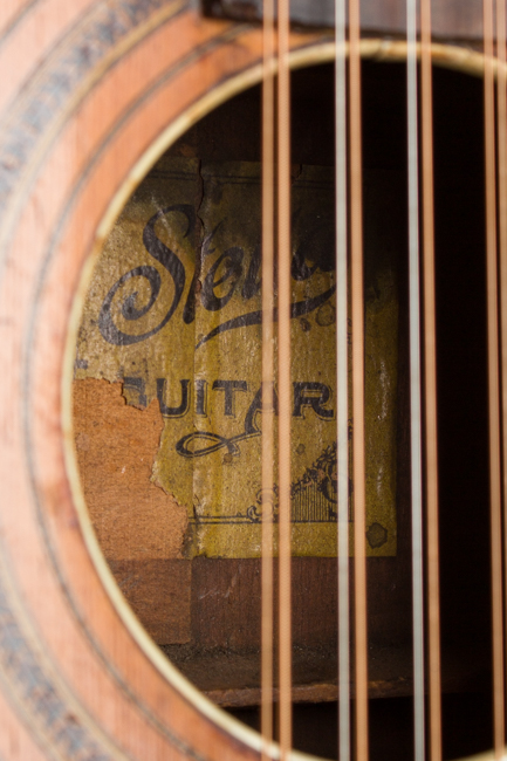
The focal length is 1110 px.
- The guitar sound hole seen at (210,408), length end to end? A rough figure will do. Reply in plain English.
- It's about 0.10 m long.
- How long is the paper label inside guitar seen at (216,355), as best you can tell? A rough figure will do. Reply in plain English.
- I make the paper label inside guitar seen at (216,355) about 0.06 m.
